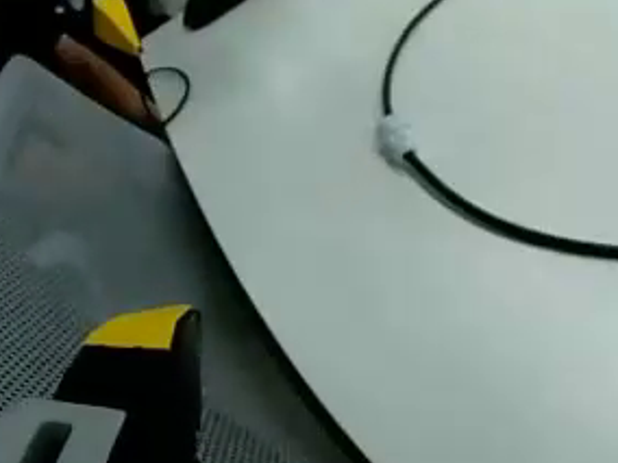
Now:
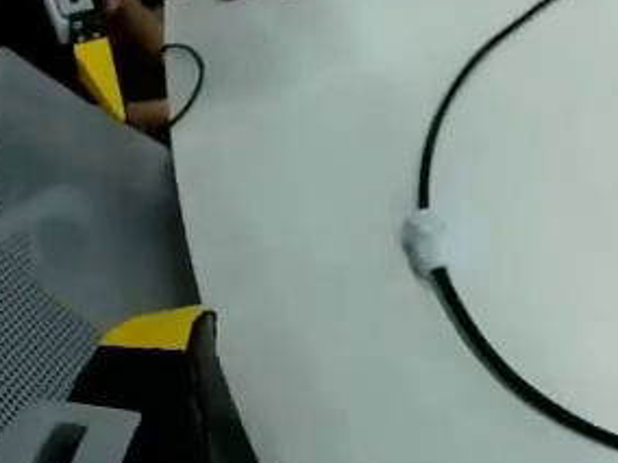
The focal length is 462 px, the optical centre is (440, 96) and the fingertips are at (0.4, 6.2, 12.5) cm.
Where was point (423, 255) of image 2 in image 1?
[394, 144]
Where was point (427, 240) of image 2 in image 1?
[396, 133]
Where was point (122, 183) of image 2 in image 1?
[133, 171]
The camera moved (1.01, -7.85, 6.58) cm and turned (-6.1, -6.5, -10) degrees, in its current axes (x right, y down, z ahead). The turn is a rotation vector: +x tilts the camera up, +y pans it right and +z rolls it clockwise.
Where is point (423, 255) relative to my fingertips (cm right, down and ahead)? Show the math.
Same point in image 1: (394, 144)
Lens distortion: small
Without the rotation = (394, 144) rotated by (6.1, 6.5, 10) degrees = (443, 91)
Shift in y = 91 - 255 = -164 px
Pixels from centre = 91 - 96 = -5 px
Depth = (focal length · move down - pixels from centre · move ahead) / shift = (462 · (-7.85) - (-5) · 6.58) / (-164) = (-3626.7 - (-32.9)) / (-164) = -3593.8 / (-164) = 21.9 cm
Right of the camera ≈ -0.8 cm
Down from the camera ≈ 7.9 cm
From the fingertips = (right, down, depth) - fingertips = (-0.8, 7.9, 21.9) - (0.4, 6.2, 12.5) = (-1.2, 1.7, 9.4) cm
Between the fingers? no
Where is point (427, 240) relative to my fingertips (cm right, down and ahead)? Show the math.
Same point in image 1: (396, 133)
Lens distortion: small
Without the rotation = (396, 133) rotated by (6.1, 6.5, 10) degrees = (447, 80)
Shift in y = 80 - 240 = -160 px
Pixels from centre = 80 - 96 = -16 px
Depth = (focal length · move down - pixels from centre · move ahead) / shift = (462 · (-7.85) - (-16) · 6.58) / (-160) = (-3626.7 - (-105.28)) / (-160) = -3521.42 / (-160) = 22.0 cm
Right of the camera ≈ -0.6 cm
Down from the camera ≈ 7.1 cm
From the fingertips = (right, down, depth) - fingertips = (-0.6, 7.1, 22.0) - (0.4, 6.2, 12.5) = (-1.0, 0.9, 9.5) cm
Between the fingers? no
